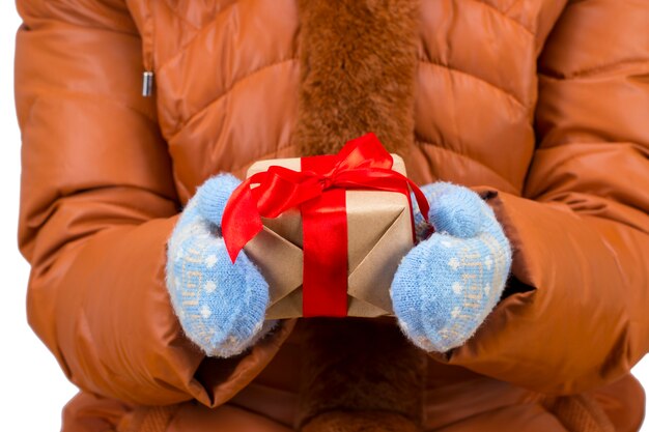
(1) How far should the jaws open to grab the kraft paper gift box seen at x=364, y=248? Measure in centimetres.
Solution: 11.9 centimetres
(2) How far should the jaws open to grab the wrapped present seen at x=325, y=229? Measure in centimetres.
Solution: 11.8 centimetres
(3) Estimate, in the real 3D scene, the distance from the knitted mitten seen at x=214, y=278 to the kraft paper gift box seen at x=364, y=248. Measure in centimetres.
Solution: 11.2 centimetres
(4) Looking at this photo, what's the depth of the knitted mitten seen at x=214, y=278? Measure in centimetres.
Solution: 99.2 centimetres
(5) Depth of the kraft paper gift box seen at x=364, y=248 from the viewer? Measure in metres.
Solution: 1.021 metres
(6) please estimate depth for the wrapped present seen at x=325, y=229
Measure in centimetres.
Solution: 101.2 centimetres
